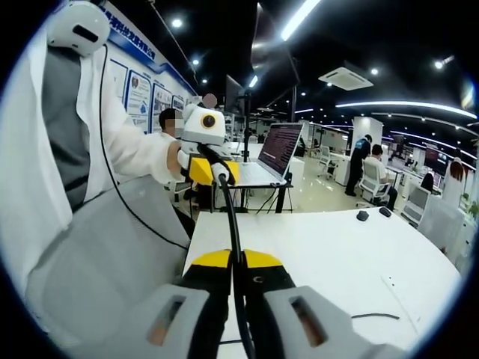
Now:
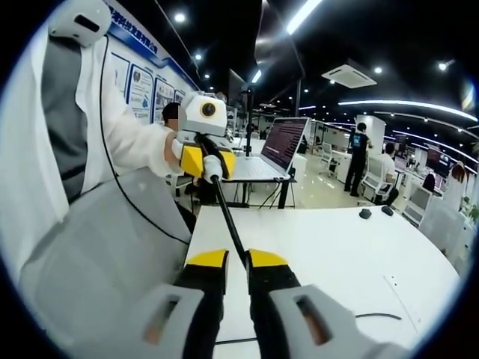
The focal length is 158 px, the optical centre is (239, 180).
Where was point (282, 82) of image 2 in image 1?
[279, 86]
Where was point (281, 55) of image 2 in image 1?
[276, 60]
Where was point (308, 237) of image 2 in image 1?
[305, 241]
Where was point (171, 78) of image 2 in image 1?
[169, 84]
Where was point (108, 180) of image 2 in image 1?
[110, 189]
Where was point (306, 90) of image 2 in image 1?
[303, 94]
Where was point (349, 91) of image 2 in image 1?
[345, 93]
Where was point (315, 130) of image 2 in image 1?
[313, 133]
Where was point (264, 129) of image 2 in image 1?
[262, 132]
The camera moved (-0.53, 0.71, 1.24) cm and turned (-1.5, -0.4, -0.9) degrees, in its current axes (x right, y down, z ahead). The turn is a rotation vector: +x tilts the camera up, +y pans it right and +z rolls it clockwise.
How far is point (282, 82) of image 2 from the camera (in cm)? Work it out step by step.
In image 1: (279, 86)
Lens distortion: too large to triangulate
Depth ~ 53.5 cm
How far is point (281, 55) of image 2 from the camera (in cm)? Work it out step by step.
In image 1: (276, 60)
Lens distortion: too large to triangulate
Depth ~ 43.5 cm
